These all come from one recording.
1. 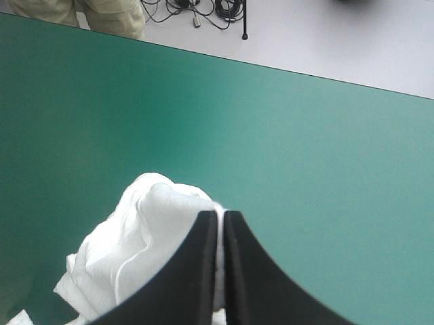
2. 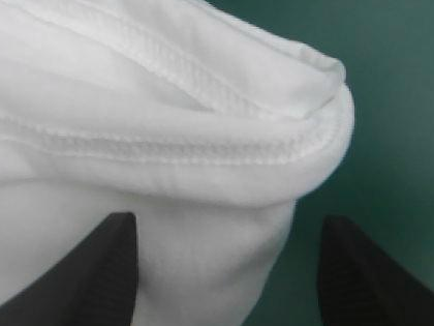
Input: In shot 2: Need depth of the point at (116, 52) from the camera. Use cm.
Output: 12.8 centimetres
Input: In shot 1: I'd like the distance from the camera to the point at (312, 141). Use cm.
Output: 52.9 centimetres
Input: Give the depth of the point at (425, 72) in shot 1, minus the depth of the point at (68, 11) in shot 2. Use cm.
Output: 154.1 centimetres
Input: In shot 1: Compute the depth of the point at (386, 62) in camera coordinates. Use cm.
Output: 170.8 centimetres
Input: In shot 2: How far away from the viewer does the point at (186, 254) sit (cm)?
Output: 13.2 centimetres
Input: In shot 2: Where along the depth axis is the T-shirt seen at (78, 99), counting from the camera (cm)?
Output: 12.5 centimetres
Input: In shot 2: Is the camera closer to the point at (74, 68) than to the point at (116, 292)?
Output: no
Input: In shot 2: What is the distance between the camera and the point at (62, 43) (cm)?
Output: 12.8 centimetres
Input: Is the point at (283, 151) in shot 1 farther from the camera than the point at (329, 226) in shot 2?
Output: yes
